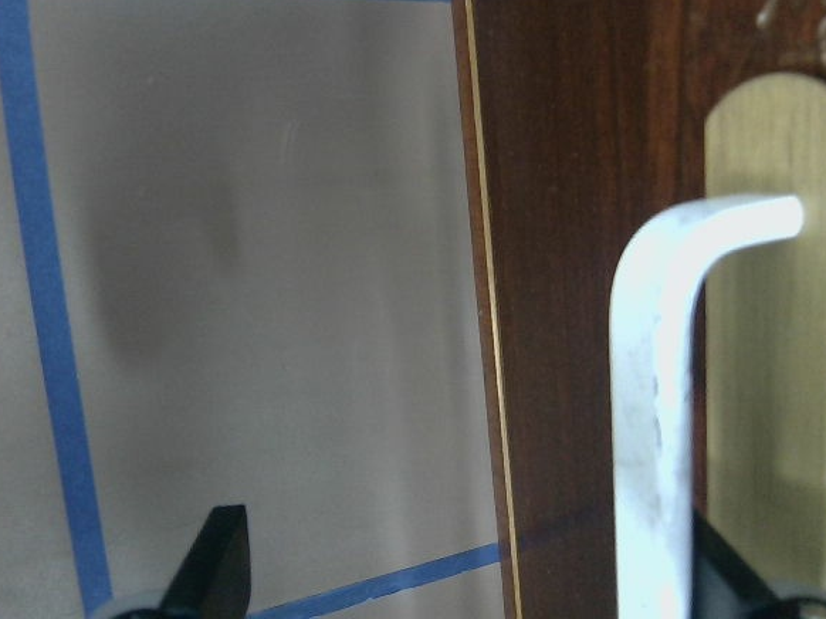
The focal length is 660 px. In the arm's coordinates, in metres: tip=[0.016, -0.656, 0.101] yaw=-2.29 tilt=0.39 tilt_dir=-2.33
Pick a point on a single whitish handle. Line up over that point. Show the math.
Single whitish handle: pixel (652, 408)
Spot straight below the gripper: (324, 398)
Error right in the image ≈ 0.022 m
Error up in the image ≈ 0.037 m
Image right, in the arm's axes = (cos(yaw), sin(yaw)) = (cos(-2.29), sin(-2.29)) = (-0.659, -0.752)
Image up, in the arm's axes = (-sin(yaw), cos(yaw)) = (0.752, -0.659)
Move = error right × image right + error up × image up = 0.022 × (-0.659, -0.752) + 0.037 × (0.752, -0.659) = (0.013, -0.041) m
Goal = tip + move = (0.016, -0.656) + (0.013, -0.041) = (0.029, -0.697) m
Length of the move = √(0.013² + (-0.041)²) = 0.043 m
Lined up already (within 0.02 m)? 0.043 ≥ 0.02, so no
